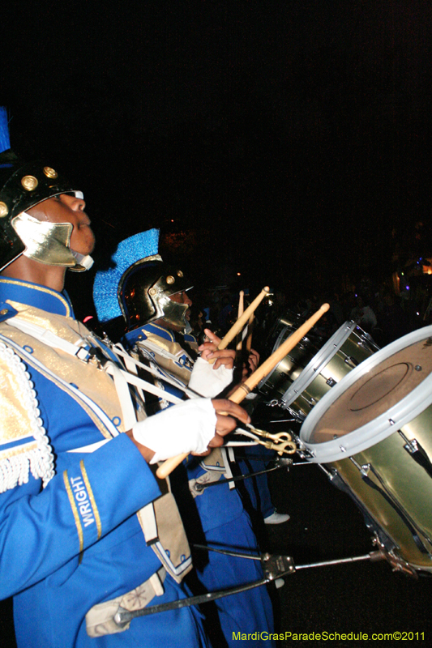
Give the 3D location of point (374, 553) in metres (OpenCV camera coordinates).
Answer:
(0.67, 0.96, 1.64)

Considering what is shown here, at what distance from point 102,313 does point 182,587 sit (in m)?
2.68

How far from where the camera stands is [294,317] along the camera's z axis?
394 cm

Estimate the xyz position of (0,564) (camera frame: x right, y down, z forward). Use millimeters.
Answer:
(-576, 644, 1046)

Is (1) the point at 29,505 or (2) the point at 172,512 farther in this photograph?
(2) the point at 172,512

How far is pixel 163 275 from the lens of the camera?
12.7 ft

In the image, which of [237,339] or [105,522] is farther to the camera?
[237,339]

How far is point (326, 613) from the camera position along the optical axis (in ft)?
10.5

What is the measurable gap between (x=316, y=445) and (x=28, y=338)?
123 centimetres

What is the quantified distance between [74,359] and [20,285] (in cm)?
40

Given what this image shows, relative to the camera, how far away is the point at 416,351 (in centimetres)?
173

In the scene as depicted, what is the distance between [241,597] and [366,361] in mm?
1541

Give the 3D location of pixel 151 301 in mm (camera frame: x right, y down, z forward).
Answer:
(-615, -214, 3760)

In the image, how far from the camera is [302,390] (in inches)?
87.2

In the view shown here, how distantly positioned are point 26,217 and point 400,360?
174 cm

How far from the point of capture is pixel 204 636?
1530 millimetres

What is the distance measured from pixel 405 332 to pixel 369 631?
16.3 ft

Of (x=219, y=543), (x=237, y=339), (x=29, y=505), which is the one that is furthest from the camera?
(x=237, y=339)

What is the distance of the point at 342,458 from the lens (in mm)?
1569

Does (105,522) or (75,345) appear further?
(75,345)

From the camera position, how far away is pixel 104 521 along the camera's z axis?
115 cm

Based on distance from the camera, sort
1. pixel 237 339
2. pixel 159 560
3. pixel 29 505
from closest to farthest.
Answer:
1. pixel 29 505
2. pixel 159 560
3. pixel 237 339

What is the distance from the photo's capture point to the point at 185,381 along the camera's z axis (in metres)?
3.28
